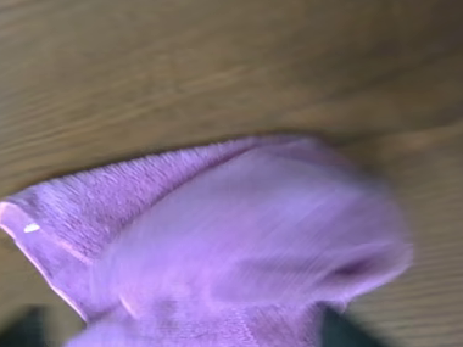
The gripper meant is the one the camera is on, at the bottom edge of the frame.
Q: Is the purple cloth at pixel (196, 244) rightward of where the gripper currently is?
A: yep
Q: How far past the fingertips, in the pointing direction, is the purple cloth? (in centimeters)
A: 14.4 cm
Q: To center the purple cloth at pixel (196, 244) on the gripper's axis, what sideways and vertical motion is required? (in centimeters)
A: 1.3 cm to the right; 6.7 cm down
